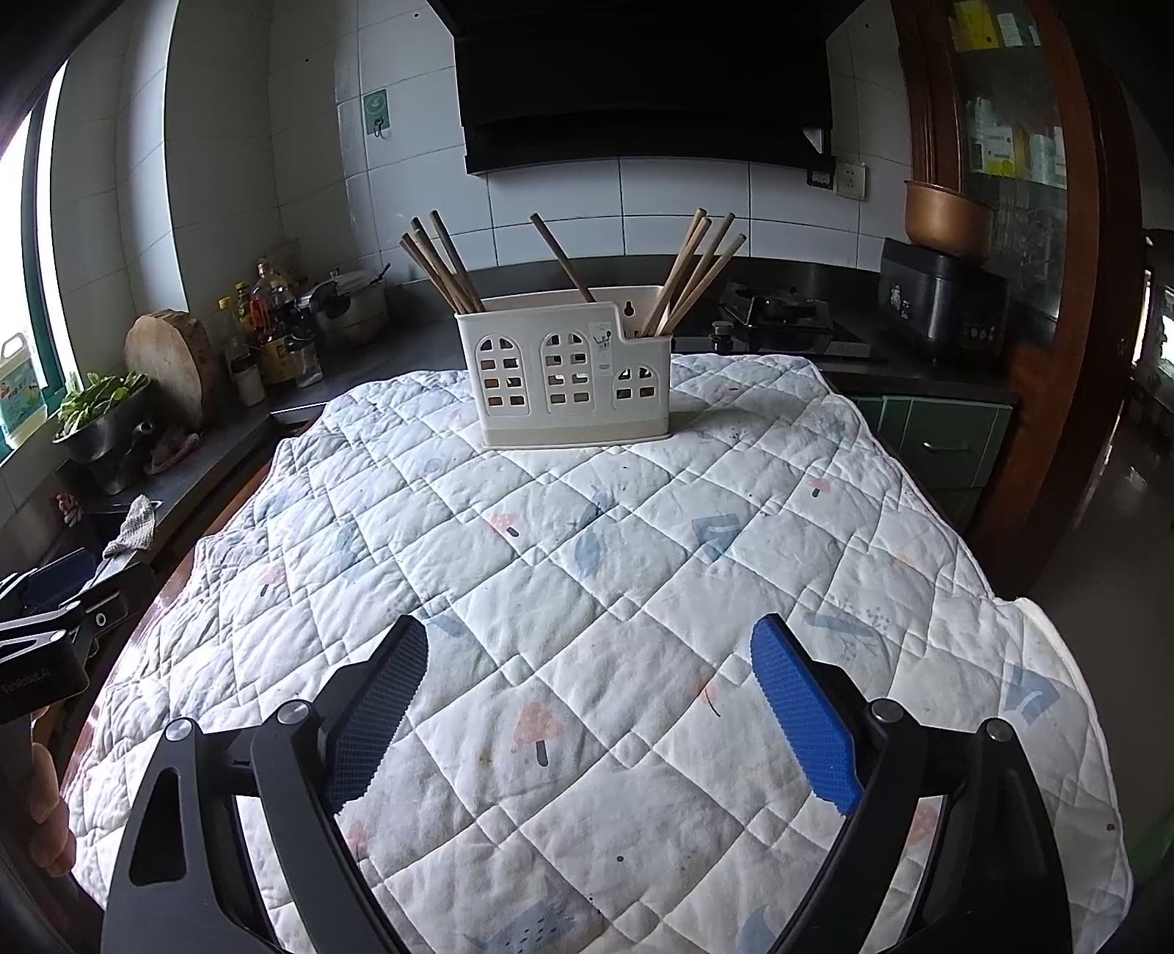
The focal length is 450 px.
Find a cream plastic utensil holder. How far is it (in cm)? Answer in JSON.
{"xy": [560, 369], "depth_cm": 39.4}
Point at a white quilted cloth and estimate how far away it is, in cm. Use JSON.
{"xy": [588, 776], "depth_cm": 19.0}
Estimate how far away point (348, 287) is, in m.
0.868
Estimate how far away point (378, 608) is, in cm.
28.4
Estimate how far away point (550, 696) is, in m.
0.228
